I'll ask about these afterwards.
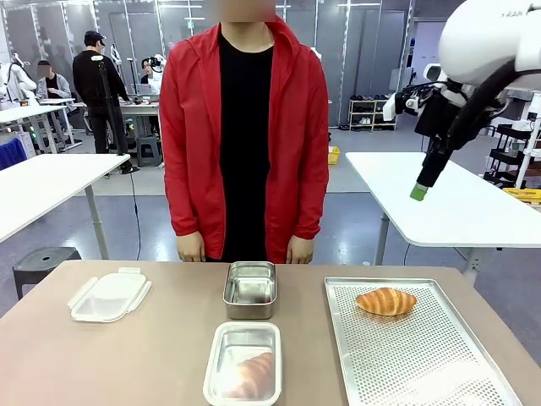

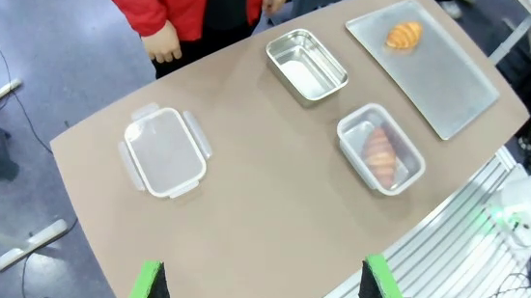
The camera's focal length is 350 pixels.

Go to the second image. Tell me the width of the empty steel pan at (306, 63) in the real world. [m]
0.181m
